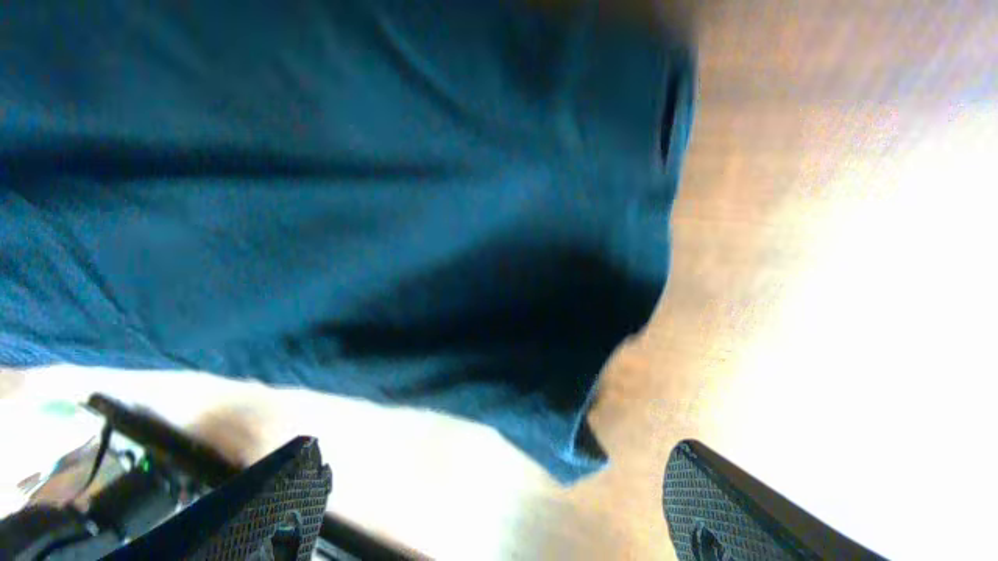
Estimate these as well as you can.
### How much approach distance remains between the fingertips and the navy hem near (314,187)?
Roughly 12.6 cm.

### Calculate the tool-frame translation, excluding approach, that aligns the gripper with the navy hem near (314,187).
Left by 7.2 cm, up by 2.1 cm.

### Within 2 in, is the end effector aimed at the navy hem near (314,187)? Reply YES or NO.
NO

